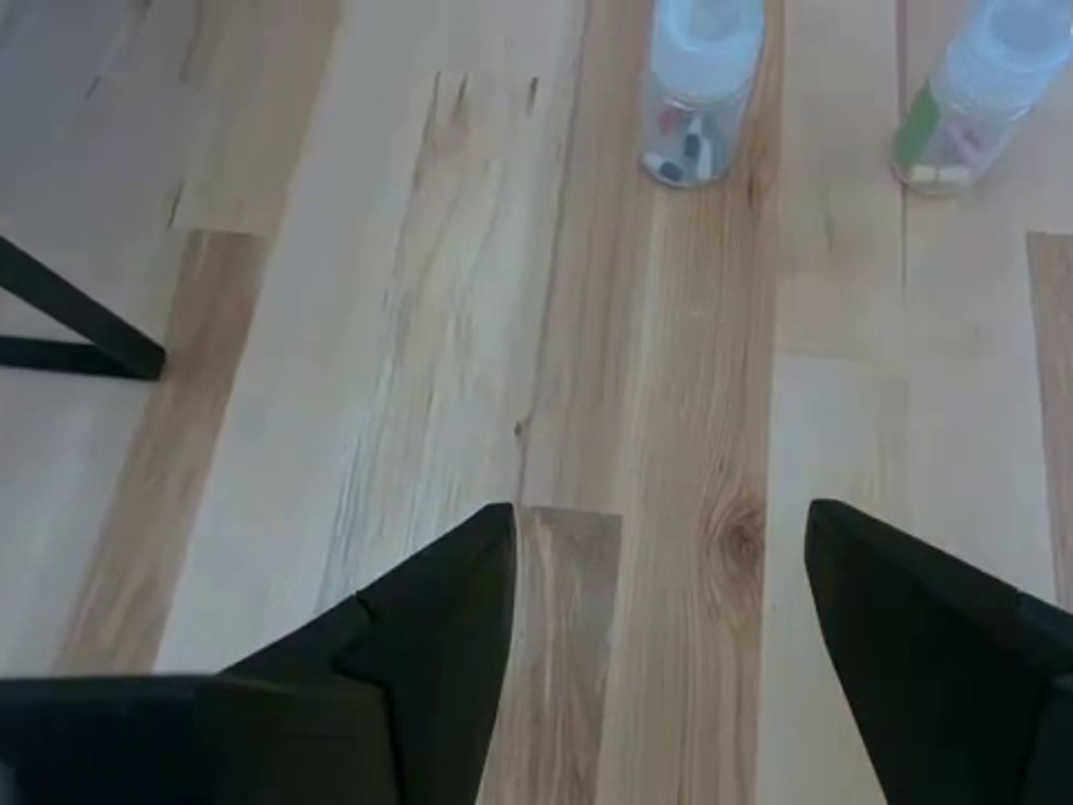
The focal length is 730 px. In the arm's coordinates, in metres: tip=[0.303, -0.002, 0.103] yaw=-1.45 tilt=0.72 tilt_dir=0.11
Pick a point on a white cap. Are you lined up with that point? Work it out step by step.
White cap: pixel (705, 32)
Spot straight below the gripper: (627, 612)
Offset right in the picture ≈ 0.023 m
Offset up in the picture ≈ 0.155 m
Picture right, in the arm's axes = (cos(yaw), sin(yaw)) = (cos(-1.45), sin(-1.45)) = (0.121, -0.993)
Picture up, in the arm's axes = (-sin(yaw), cos(yaw)) = (0.993, 0.121)
Move = offset right · picture right + offset up · picture up = 0.023 · (0.121, -0.993) + 0.155 · (0.993, 0.121) = (0.157, -0.004) m
New position = tip + move = (0.303, -0.002) + (0.157, -0.004) = (0.460, -0.006) m
Distance to move = √(0.157² + (-0.004)²) = 0.157 m
Lined up (within 0.02 m)? 0.157 ≥ 0.02, so no
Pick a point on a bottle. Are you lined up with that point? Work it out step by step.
Bottle: pixel (1013, 52)
Spot straight below the gripper: (627, 612)
Offset right in the picture ≈ 0.112 m
Offset up in the picture ≈ 0.149 m
Picture right, in the arm's axes = (cos(yaw), sin(yaw)) = (cos(-1.45), sin(-1.45)) = (0.121, -0.993)
Picture up, in the arm's axes = (-sin(yaw), cos(yaw)) = (0.993, 0.121)
Move = offset right · picture right + offset up · picture up = 0.112 · (0.121, -0.993) + 0.149 · (0.993, 0.121) = (0.162, -0.093) m
New position = tip + move = (0.303, -0.002) + (0.162, -0.093) = (0.465, -0.095) m
Distance to move = √(0.162² + (-0.093)²) = 0.187 m
Lined up (within 0.02 m)? 0.187 ≥ 0.02, so no
